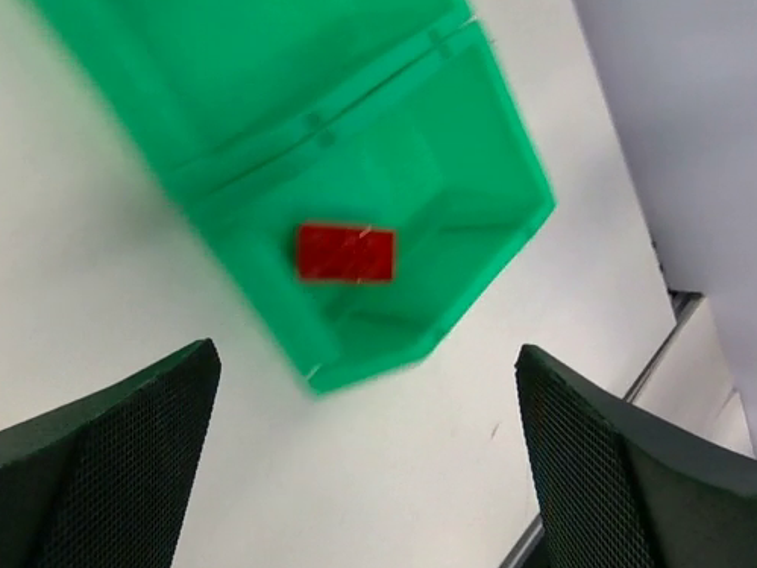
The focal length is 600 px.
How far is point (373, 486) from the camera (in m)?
0.38
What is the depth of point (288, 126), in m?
0.25
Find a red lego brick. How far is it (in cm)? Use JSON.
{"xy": [345, 254], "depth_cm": 33.4}
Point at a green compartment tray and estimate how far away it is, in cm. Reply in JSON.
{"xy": [431, 160], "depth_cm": 39.5}
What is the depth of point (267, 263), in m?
0.28
